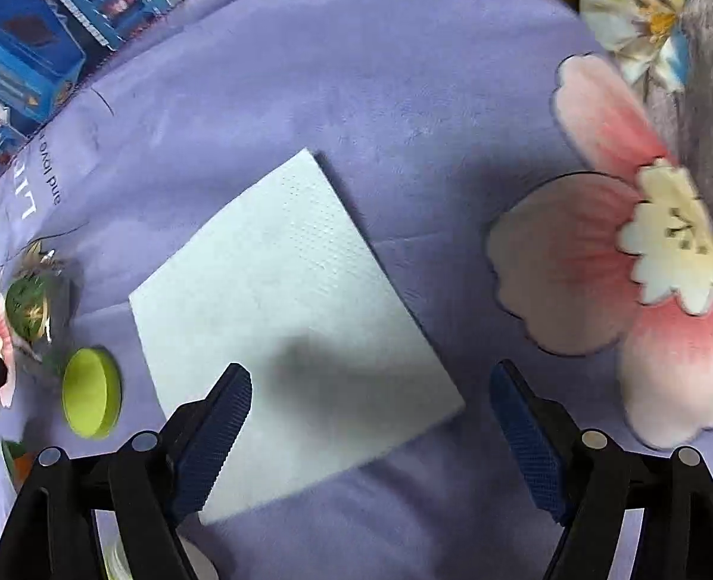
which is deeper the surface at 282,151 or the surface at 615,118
The surface at 282,151.
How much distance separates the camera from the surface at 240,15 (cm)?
~20.5 cm.
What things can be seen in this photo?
A pale square napkin, a round yellow-green lid, a small clear item with green in it, a white round object, a purple cloth with flowers and two black gripper fingers are in view.
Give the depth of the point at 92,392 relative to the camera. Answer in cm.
~16.7 cm.
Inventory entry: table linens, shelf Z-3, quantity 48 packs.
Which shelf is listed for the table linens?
The table linens are listed on shelf Z-3.
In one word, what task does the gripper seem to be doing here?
Folding
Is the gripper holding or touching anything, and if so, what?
The gripper's fingers are open and it doesn't appear to be holding anything.
